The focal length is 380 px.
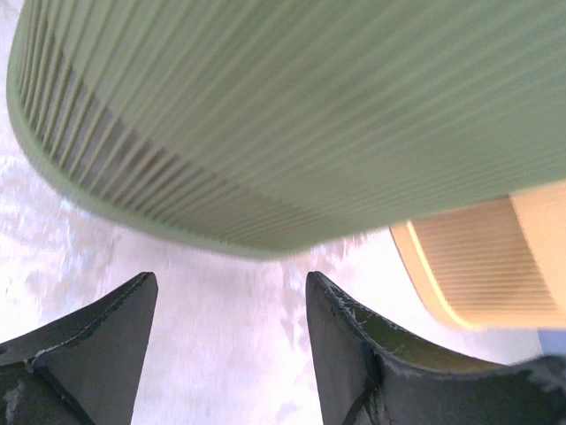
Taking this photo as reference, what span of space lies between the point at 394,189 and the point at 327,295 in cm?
6.1

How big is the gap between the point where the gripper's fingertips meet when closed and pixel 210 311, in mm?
111

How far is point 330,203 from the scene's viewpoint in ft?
0.567

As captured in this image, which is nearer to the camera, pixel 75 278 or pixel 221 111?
pixel 221 111

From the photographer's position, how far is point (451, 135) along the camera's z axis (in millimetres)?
118

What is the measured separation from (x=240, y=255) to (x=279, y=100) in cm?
16.8

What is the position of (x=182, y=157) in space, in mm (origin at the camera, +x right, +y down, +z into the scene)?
(-39, -21, 143)

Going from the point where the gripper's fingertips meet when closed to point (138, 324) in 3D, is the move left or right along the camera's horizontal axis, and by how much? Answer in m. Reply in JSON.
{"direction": "left", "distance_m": 0.026}

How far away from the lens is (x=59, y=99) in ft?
0.459

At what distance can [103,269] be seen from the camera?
0.697 ft

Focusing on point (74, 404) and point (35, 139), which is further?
point (35, 139)

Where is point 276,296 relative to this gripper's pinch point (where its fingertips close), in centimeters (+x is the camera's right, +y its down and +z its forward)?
(1.4, 3.6, 13.2)

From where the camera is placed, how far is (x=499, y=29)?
0.084m

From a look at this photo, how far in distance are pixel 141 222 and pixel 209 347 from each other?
3.60 inches

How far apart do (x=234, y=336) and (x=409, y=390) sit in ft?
0.693

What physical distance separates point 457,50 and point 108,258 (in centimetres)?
20.0

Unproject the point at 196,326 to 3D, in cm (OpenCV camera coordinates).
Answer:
(-5.6, 7.3, 24.0)

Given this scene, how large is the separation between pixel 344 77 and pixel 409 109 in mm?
22

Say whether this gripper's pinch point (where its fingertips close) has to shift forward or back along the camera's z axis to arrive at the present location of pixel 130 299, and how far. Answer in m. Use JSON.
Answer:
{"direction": "back", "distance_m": 0.039}

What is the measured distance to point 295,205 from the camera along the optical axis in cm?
17.8

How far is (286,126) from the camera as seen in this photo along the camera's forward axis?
0.120 meters

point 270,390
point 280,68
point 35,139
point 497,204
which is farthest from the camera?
point 497,204

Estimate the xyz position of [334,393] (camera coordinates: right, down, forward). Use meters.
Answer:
(0.014, 0.048, 0.101)

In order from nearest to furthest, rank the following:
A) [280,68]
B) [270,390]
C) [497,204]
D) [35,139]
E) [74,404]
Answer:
[74,404], [280,68], [35,139], [270,390], [497,204]

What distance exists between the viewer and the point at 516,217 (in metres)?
0.289

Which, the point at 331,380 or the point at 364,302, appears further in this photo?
the point at 364,302

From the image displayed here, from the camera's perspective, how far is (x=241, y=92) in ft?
0.357
